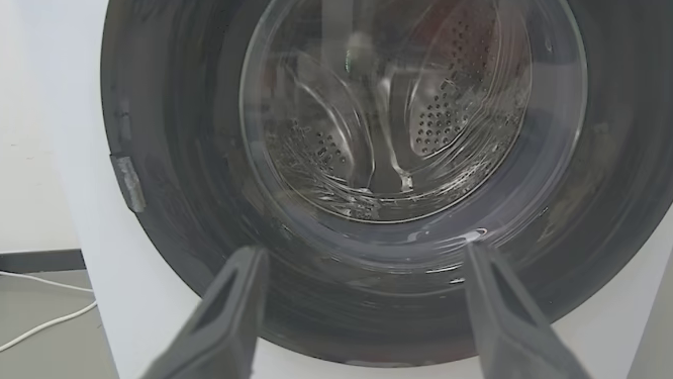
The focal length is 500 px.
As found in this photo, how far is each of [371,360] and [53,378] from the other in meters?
0.629

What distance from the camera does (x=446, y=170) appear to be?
507 mm

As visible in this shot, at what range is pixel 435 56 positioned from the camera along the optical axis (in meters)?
0.452

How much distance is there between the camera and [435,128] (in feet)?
1.599

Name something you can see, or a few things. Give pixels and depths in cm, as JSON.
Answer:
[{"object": "door", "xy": [168, 77], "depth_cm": 38.9}]

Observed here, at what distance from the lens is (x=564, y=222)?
455mm

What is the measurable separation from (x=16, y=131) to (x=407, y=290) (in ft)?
2.871

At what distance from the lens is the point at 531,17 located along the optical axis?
415mm

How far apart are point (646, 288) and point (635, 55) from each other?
29.0 cm

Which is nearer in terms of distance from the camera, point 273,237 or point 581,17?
point 581,17

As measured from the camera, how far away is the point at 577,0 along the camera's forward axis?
1.258 feet

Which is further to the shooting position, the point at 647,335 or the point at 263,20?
the point at 647,335

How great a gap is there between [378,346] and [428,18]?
0.313m

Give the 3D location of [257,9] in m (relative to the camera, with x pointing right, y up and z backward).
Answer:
(-0.060, 0.136, -0.396)

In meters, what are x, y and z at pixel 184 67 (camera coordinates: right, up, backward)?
(-0.113, 0.091, -0.391)

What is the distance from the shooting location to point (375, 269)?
49.1cm

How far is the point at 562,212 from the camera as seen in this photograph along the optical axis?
1.491 feet

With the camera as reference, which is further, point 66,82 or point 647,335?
point 647,335
